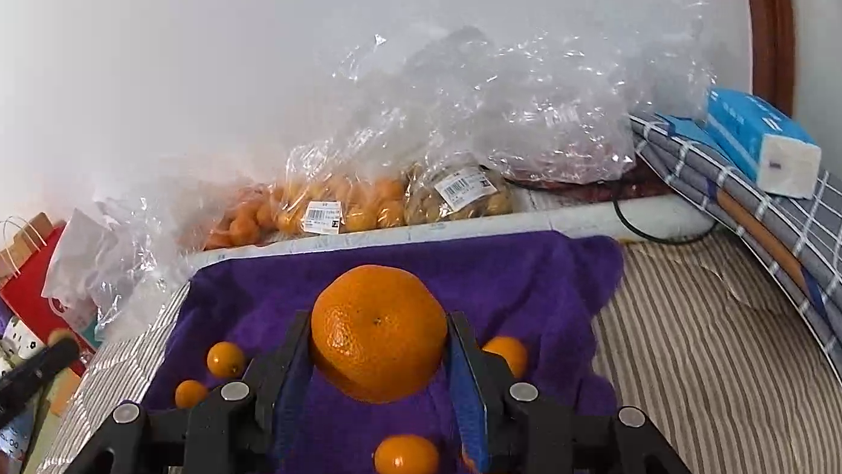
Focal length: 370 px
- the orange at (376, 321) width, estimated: 39 mm.
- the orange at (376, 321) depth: 102 mm.
